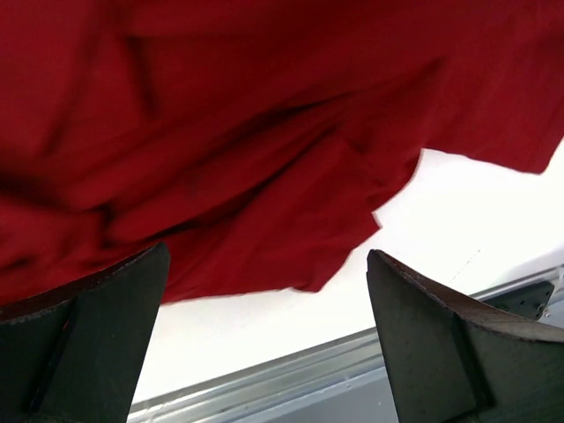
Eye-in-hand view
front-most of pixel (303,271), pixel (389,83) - Pixel (389,83).
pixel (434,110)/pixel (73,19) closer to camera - Pixel (73,19).
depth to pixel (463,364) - 7.0 cm.
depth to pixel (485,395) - 6.3 cm.
